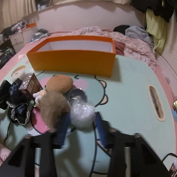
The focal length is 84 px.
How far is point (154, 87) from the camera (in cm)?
17.0
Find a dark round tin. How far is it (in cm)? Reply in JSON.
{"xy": [77, 94], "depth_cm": 14.6}
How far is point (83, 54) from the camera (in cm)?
15.8
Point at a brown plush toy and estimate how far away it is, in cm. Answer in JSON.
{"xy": [59, 83], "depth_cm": 15.4}
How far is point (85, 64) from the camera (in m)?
0.18
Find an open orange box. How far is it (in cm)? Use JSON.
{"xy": [72, 64], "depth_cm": 18.8}
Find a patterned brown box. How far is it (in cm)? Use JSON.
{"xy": [30, 85], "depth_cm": 12.5}
